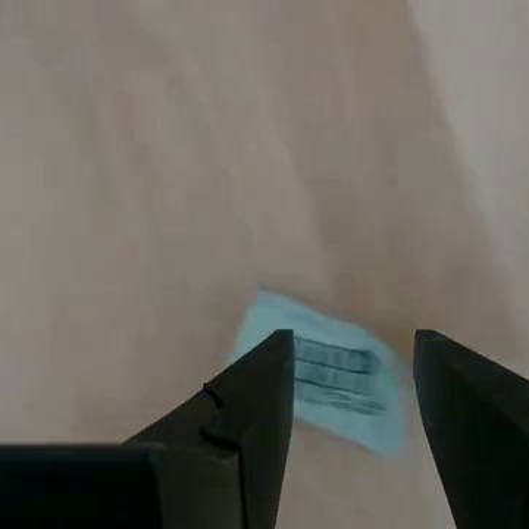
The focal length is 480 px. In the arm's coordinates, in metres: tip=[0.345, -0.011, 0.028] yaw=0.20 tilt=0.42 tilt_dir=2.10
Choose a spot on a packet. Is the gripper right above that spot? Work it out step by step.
Packet: pixel (326, 385)
Going straight down, the gripper lands at: (357, 330)
Error right in the picture ≈ -0.010 m
Error up in the picture ≈ -0.017 m
Picture right, in the arm's axes = (cos(yaw), sin(yaw)) = (cos(0.20), sin(0.20)) = (0.980, 0.199)
Picture up, in the arm's axes = (-sin(yaw), cos(yaw)) = (-0.199, 0.980)
Move = error right × picture right + error up × picture up = -0.010 × (0.980, 0.199) + (-0.017) × (-0.199, 0.980) = (-0.006, -0.019) m
Goal = tip + move = (0.345, -0.011) + (-0.006, -0.019) = (0.339, -0.030) m
Distance to move = √((-0.006)² + (-0.019)²) = 0.01992 m
Lined up (within 0.02 m)? 0.01992 < 0.02, so yes
